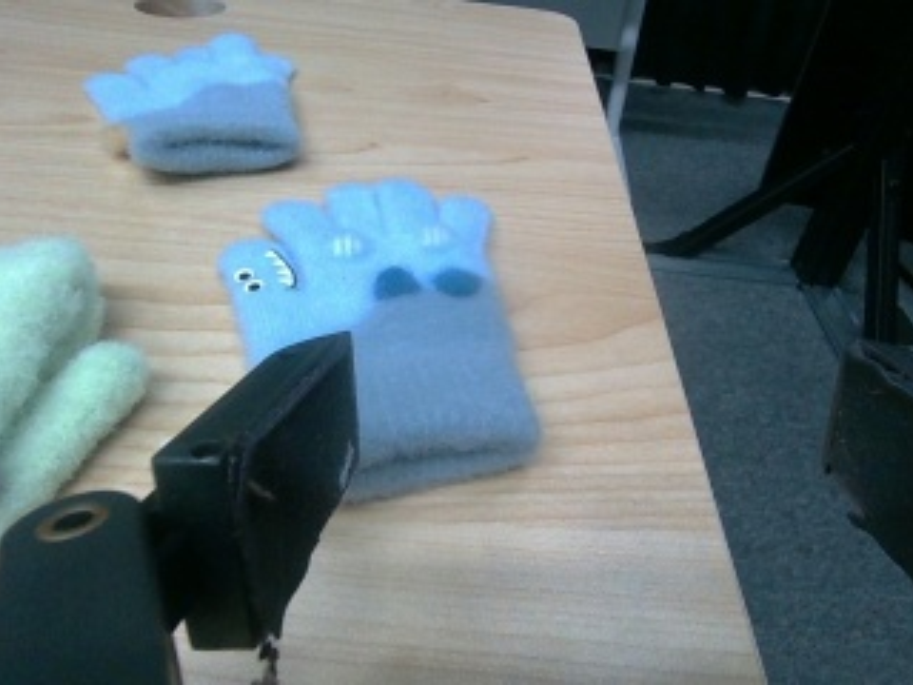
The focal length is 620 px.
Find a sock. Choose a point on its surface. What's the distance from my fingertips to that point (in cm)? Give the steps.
Where the fingertips would meet: at (578, 378), depth ≈ 11.2 cm
Sock: at (201, 101), depth ≈ 24.9 cm
Ahead = object depth - fingertip depth = 24.9 - 11.2 = 13.7 cm
Right of the fingertips ≈ -14.2 cm
Down from the fingertips ≈ -10.4 cm
Straight-line distance = sqrt(ahead^2 + right^2 + down^2) = sqrt(13.7^2 + (-14.2)^2 + (-10.4)^2) = 22.3 cm
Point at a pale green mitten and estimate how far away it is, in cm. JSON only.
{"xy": [32, 389], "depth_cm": 13.2}
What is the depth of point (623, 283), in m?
0.213
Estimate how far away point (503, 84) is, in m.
0.337
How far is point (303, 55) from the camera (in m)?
0.336
